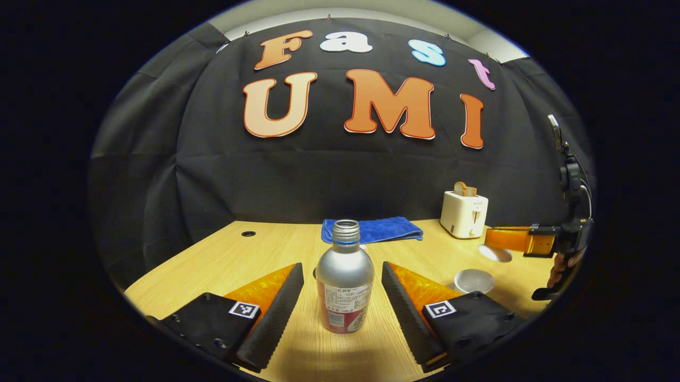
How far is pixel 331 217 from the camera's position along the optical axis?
0.636 metres

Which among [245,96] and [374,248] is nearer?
[374,248]

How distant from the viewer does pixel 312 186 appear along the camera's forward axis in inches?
23.59

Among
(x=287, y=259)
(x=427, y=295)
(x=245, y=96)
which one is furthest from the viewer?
(x=245, y=96)

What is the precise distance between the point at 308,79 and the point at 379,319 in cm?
78.6

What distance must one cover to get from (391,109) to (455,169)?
0.381 metres

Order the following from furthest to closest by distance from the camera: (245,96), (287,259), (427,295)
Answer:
(245,96)
(287,259)
(427,295)

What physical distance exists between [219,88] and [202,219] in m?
0.690

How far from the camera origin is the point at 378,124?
548mm

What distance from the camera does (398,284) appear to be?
4.19 inches

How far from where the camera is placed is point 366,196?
0.626 m

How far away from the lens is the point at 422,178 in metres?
0.630

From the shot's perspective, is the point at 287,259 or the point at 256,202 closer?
the point at 287,259

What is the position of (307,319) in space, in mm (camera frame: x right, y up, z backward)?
(-50, -220, -183)

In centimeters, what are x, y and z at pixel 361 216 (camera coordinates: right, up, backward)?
(8.3, -11.0, -64.7)

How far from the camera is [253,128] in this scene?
541 millimetres

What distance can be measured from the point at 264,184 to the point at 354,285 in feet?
1.840

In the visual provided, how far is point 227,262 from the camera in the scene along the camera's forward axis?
31.4cm

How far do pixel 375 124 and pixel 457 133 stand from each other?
1.238ft

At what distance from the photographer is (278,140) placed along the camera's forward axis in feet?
1.821

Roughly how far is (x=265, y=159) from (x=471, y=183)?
2.800 ft

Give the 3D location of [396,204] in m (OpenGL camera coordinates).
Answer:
(0.223, -0.062, -0.650)

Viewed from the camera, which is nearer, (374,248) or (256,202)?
(374,248)
